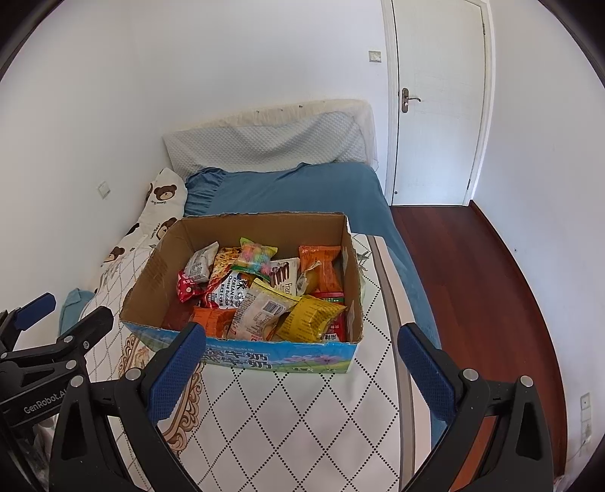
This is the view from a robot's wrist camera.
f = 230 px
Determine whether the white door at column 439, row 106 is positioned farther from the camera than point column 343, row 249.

Yes.

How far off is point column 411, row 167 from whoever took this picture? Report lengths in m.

1.410 metres.

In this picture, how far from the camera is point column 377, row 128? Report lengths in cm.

125.6 centimetres.

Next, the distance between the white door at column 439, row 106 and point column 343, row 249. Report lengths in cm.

141.3 centimetres.

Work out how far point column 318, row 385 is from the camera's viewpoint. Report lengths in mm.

275 millimetres.

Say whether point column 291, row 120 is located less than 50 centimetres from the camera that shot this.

No.

